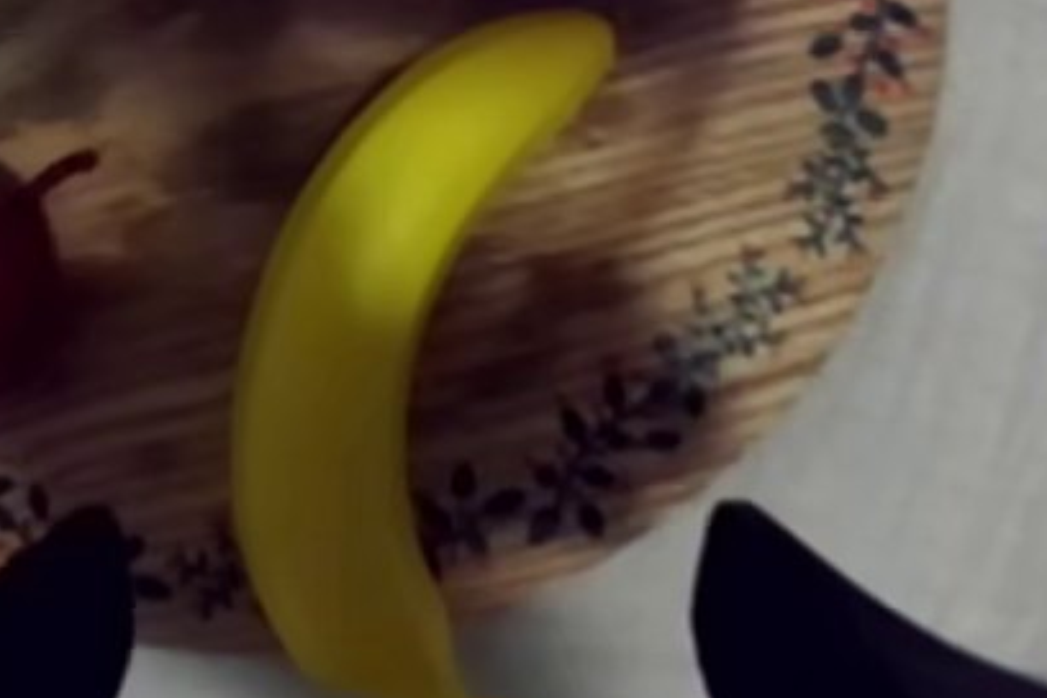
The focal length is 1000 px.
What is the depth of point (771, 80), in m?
0.190
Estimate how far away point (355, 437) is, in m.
0.170
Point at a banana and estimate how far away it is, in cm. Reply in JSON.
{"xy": [486, 98], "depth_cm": 16.6}
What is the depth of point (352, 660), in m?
0.184
